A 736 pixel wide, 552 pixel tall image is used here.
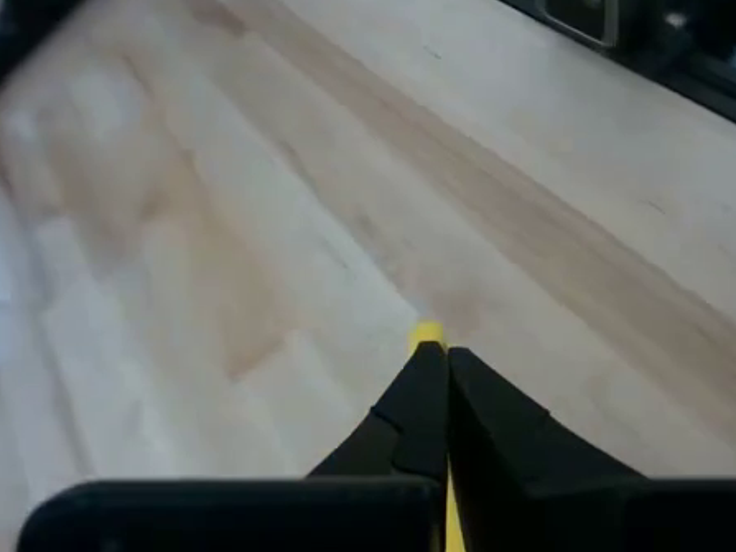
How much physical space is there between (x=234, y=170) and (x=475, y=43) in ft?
0.54

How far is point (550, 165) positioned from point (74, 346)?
0.967 feet

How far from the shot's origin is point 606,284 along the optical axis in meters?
0.21

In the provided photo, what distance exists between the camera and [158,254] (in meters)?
0.34

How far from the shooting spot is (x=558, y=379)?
20.9 cm

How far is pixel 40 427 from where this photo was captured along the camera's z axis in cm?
31.9

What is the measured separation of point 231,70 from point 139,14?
16.0 cm

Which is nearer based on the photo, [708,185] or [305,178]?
[708,185]

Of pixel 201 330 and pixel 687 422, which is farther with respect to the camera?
pixel 201 330

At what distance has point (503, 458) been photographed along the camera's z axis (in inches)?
2.55

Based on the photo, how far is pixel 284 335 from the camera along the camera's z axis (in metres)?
0.27

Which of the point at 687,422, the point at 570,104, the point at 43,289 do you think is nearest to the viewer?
the point at 687,422

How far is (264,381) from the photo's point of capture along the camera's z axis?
0.876 feet

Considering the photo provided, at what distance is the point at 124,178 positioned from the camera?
0.38 meters

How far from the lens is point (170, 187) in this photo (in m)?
0.36

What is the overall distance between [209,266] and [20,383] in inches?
5.78

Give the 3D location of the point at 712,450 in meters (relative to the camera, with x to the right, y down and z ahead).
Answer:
(0.119, 0.061, 0.178)

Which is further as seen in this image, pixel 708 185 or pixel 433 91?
pixel 433 91

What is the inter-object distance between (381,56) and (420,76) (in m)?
0.04

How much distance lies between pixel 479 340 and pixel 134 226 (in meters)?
0.25

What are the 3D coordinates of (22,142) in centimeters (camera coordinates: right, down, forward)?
(-29.3, -11.3, 46.3)

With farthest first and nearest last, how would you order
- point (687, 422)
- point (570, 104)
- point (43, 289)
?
point (43, 289) → point (570, 104) → point (687, 422)

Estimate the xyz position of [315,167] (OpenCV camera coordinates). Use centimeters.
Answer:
(-3.0, -6.3, 31.1)
